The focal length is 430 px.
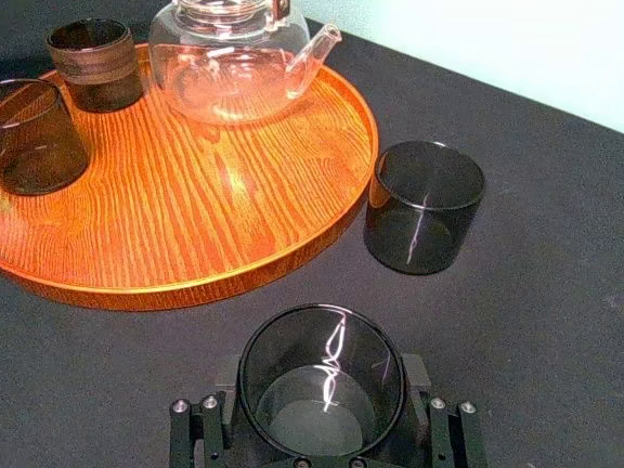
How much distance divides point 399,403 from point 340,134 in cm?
25.5

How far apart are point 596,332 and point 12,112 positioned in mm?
424

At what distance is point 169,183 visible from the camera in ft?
1.068

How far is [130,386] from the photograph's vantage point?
0.218m

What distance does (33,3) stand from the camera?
0.580 meters

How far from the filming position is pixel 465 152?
362 millimetres

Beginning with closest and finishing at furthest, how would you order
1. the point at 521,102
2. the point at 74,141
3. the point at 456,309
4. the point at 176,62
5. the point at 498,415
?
the point at 498,415, the point at 456,309, the point at 74,141, the point at 176,62, the point at 521,102

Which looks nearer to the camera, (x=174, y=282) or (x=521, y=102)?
(x=174, y=282)

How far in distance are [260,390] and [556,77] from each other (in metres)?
0.398

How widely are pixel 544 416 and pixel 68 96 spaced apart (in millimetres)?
456

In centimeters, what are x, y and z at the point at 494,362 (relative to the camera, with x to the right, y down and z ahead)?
(9.9, 7.0, 23.1)

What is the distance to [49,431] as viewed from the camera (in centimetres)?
20.1

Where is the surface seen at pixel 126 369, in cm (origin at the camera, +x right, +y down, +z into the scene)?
(-9.9, 7.3, 22.4)

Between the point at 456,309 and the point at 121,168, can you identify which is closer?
the point at 456,309

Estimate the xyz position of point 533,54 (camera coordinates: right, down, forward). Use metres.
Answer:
(0.210, -0.170, 0.407)

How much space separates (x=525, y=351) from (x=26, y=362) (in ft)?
0.899

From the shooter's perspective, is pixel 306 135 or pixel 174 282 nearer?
pixel 174 282

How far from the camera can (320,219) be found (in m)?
0.300

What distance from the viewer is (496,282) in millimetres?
269

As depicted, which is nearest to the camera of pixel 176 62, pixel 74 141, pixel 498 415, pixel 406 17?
pixel 498 415

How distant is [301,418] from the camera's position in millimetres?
190

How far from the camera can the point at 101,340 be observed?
9.28 inches

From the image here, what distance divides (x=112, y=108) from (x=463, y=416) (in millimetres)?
382
